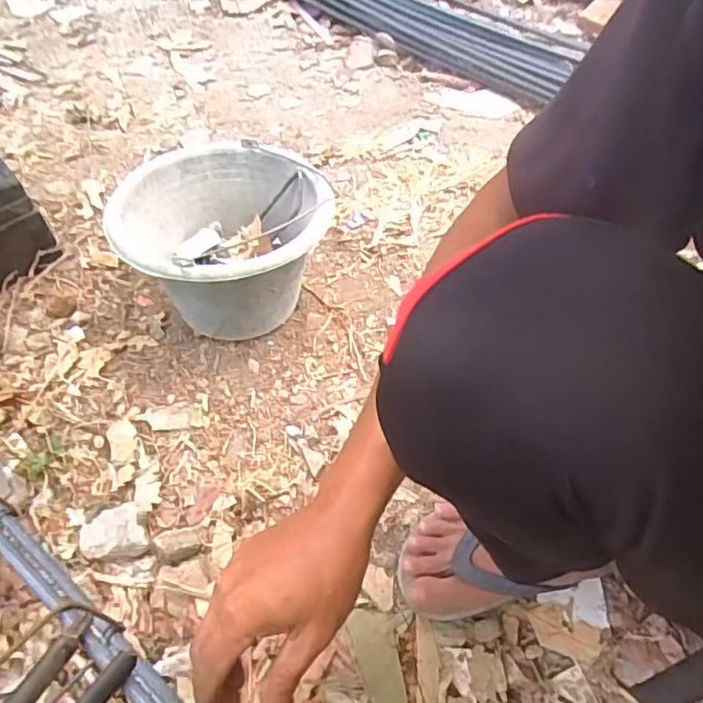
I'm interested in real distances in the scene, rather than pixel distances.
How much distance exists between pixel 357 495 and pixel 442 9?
103.4 cm

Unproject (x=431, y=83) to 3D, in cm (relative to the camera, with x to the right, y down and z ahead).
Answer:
(15.2, -50.7, 106.6)

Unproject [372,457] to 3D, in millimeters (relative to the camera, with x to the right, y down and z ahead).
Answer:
(14, 68, 363)

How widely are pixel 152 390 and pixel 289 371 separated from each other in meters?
0.164

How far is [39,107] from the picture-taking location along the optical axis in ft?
3.131

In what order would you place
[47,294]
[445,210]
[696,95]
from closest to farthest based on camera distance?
1. [696,95]
2. [47,294]
3. [445,210]

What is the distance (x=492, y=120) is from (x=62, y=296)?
0.763 metres

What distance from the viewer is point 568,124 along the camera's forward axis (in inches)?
11.58

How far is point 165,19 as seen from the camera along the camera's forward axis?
42.27 inches

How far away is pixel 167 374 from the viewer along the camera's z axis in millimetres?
687

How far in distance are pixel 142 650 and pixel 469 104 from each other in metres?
0.984

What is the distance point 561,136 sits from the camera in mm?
300

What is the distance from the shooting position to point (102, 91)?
0.981 meters

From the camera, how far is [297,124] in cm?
95.9

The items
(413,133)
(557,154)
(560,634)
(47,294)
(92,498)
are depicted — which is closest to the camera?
(557,154)

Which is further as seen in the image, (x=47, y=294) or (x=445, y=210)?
(x=445, y=210)

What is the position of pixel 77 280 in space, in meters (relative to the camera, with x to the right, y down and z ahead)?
(-0.372, -0.096, 0.767)

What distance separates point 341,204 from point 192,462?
44.0cm

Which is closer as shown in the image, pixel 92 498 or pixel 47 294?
pixel 92 498

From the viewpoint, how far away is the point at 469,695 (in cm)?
49.8

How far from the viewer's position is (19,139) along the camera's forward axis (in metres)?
0.913

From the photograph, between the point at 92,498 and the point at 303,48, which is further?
the point at 303,48

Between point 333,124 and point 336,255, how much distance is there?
303 millimetres
